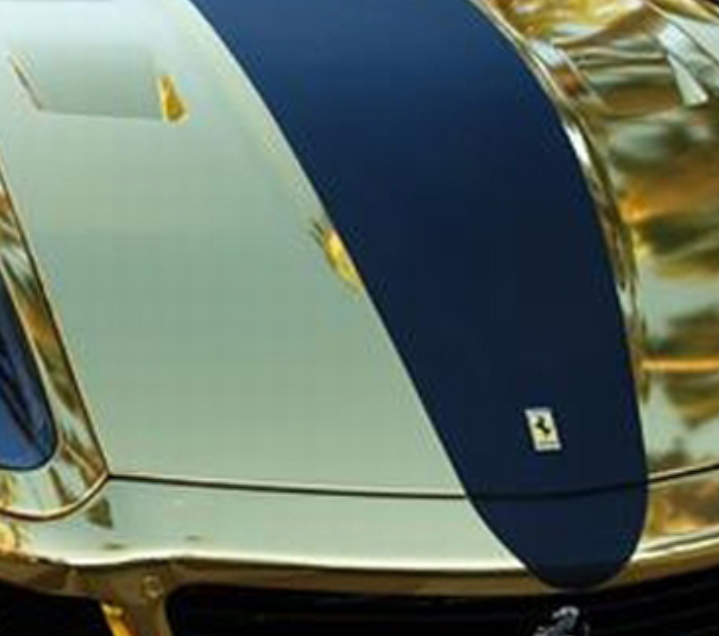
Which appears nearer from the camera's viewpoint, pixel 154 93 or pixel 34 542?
pixel 34 542

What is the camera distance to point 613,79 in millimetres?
3101

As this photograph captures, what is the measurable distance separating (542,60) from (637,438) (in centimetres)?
102

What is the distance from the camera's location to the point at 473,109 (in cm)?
293

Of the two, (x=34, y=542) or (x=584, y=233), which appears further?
(x=584, y=233)

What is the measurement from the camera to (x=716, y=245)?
265cm

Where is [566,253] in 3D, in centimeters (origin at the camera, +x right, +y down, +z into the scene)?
(32, -10, 259)

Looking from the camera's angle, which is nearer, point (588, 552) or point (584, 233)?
point (588, 552)

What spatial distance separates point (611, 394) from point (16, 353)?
841 mm

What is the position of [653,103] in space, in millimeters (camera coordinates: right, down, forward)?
(531, -389, 3024)

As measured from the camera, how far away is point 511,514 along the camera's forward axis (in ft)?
7.34

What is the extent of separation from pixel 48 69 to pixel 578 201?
0.97 m

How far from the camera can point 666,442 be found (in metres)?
2.35

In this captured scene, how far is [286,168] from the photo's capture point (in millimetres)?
2689

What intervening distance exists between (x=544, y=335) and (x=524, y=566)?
0.40 m

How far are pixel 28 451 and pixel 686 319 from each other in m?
0.99

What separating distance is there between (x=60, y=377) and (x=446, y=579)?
0.59 meters

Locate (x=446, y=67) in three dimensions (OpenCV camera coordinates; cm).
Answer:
(16, -46, 307)

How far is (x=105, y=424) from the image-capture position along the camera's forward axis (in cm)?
224

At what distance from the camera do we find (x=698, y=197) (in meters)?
2.75

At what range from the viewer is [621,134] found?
9.50 feet
